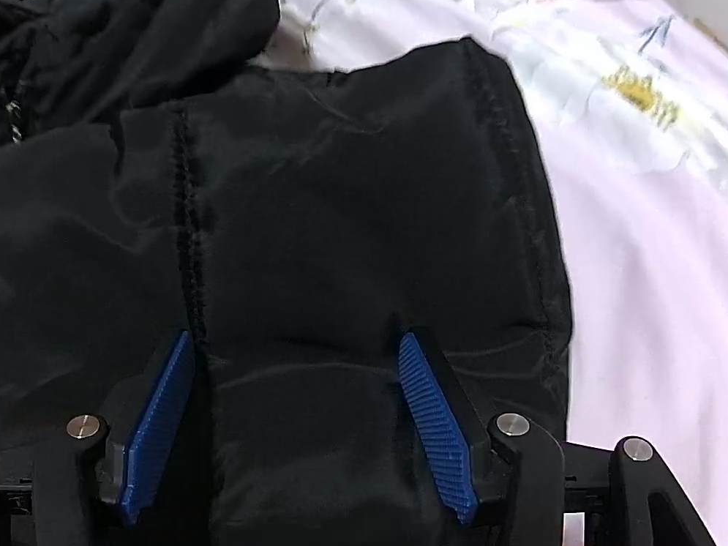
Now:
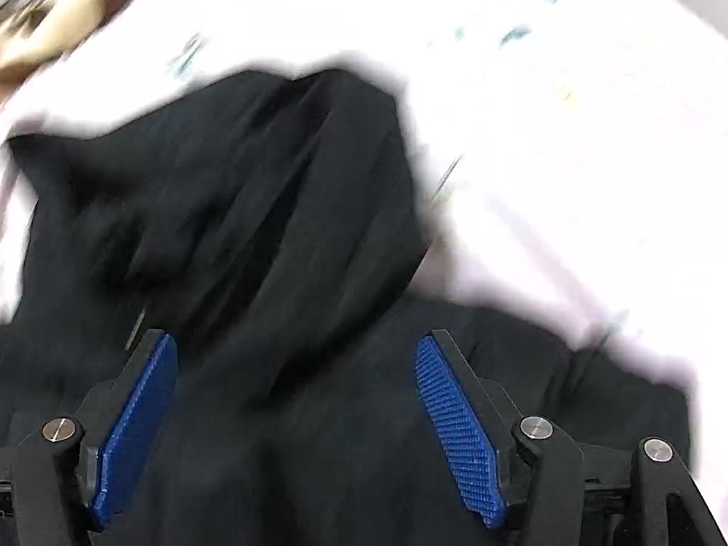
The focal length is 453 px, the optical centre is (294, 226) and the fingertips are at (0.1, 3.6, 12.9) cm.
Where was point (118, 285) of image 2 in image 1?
[6, 92]
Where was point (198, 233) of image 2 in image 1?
[83, 39]
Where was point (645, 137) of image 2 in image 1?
out of view
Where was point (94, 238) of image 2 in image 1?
out of view
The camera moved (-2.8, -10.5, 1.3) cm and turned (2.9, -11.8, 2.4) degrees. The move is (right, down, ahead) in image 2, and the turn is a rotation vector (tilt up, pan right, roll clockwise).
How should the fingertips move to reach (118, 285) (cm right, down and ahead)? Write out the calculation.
Match in image 1: (6, 92)
Lens distortion: too large to triangulate
Estimated depth ≈ 25.9 cm
Right of the camera ≈ -10.7 cm
Down from the camera ≈ 3.5 cm
From the fingertips = (right, down, depth) - fingertips = (-10.7, 3.5, 25.9) - (0.1, 3.6, 12.9) = (-10.8, -0.1, 13.0) cm
Is that point where the fingertips would close? no
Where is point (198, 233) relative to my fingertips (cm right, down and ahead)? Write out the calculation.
Match in image 1: (83, 39)
Lens distortion: too large to triangulate
Estimated depth ≈ 26.2 cm
Right of the camera = (x - centre x) · depth / focal length = (198 - 294) · 26.2 / 453 = -5.6 cm
Down from the camera = (y - centre y) · depth / focal length = (233 - 226) · 26.2 / 453 = 0.4 cm
From the fingertips = (right, down, depth) - fingertips = (-5.6, 0.4, 26.2) - (0.1, 3.6, 12.9) = (-5.7, -3.2, 13.3) cm
Is that point where the fingertips would close? no
